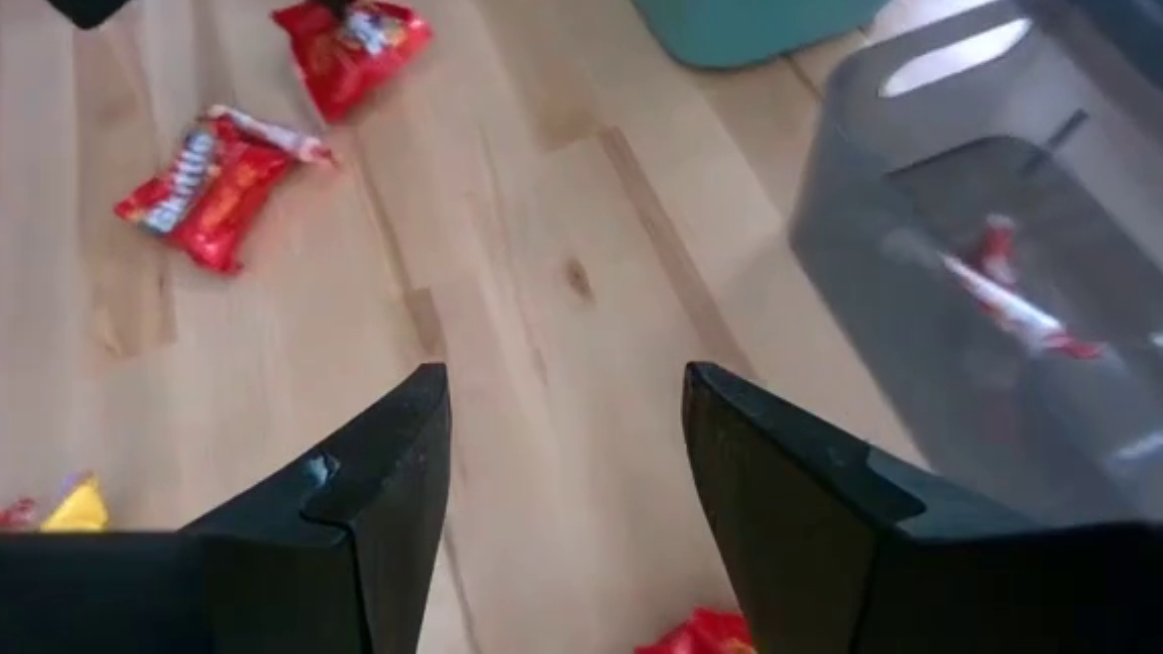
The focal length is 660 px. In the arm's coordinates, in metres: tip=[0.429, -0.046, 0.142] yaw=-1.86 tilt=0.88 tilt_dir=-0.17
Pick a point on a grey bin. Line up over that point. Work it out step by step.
Grey bin: pixel (1030, 140)
Spot straight below the gripper: (608, 538)
Offset right in the image ≈ 0.191 m
Offset up in the image ≈ 0.158 m
Image right, in the arm's axes = (cos(yaw), sin(yaw)) = (cos(-1.86), sin(-1.86)) = (-0.285, -0.958)
Image up, in the arm's axes = (-sin(yaw), cos(yaw)) = (0.958, -0.285)
Move = offset right · image right + offset up · image up = 0.191 · (-0.285, -0.958) + 0.158 · (0.958, -0.285) = (0.097, -0.228) m
Goal = tip + move = (0.429, -0.046) + (0.097, -0.228) = (0.526, -0.274) m
Distance to move = √(0.097² + (-0.228)²) = 0.248 m
Lined up before moving (within 0.02 m)? 0.248 ≥ 0.02, so no
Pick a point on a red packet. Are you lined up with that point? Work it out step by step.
Red packet: pixel (356, 51)
Spot straight below the gripper: (608, 538)
Offset right in the image ≈ -0.107 m
Offset up in the image ≈ 0.221 m
Image right, in the arm's axes = (cos(yaw), sin(yaw)) = (cos(-1.86), sin(-1.86)) = (-0.285, -0.958)
Image up, in the arm's axes = (-sin(yaw), cos(yaw)) = (0.958, -0.285)
Move = offset right · image right + offset up · image up = -0.107 · (-0.285, -0.958) + 0.221 · (0.958, -0.285) = (0.242, 0.040) m
Goal = tip + move = (0.429, -0.046) + (0.242, 0.040) = (0.671, -0.006) m
Distance to move = √(0.242² + 0.040²) = 0.245 m
Lined up (within 0.02 m)? 0.245 ≥ 0.02, so no
